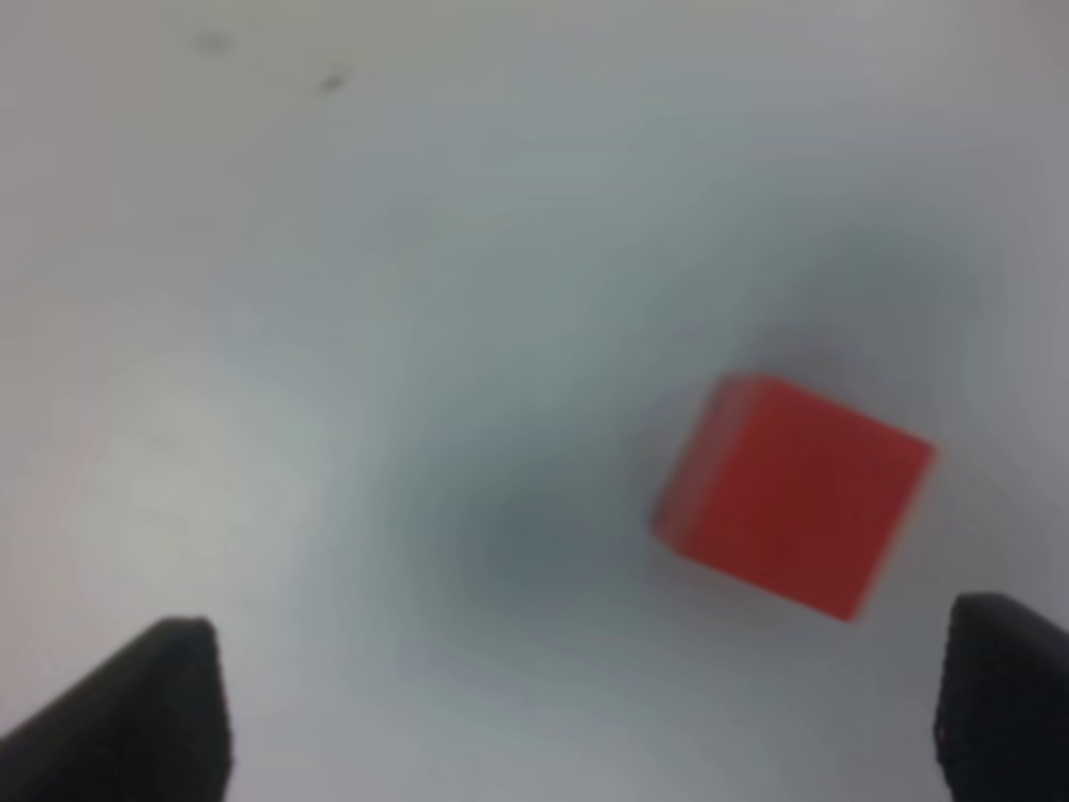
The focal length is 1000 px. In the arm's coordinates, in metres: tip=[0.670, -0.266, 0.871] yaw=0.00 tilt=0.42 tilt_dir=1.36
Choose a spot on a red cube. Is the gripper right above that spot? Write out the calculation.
Red cube: at (789, 493)
Spot straight below the gripper: (499, 539)
Error right in the image ≈ 0.057 m
Error up in the image ≈ 0.013 m
Image right, in the arm's axes = (cos(yaw), sin(yaw)) = (cos(0.00), sin(0.00)) = (1.000, 0.000)
Image up, in the arm's axes = (-sin(yaw), cos(yaw)) = (0.000, 1.000)
Move = error right * image right + error up * image up = 0.057 * (1.000, 0.000) + 0.013 * (0.000, 1.000) = (0.057, 0.013) m
New position = tip + move = (0.670, -0.266) + (0.057, 0.013) = (0.727, -0.253) m
Length of the move = sqrt(0.057^2 + 0.013^2) = 0.058 m
Lined up (within 0.02 m)? 0.058 >= 0.02, so no
